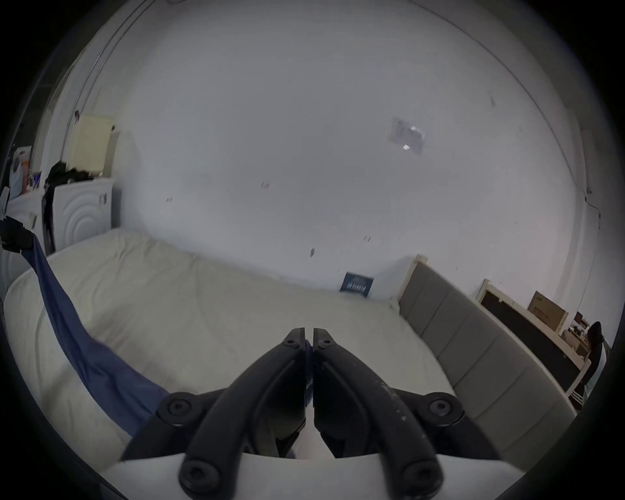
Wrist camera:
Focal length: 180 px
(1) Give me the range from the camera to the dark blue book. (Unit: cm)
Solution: About 107.5 centimetres
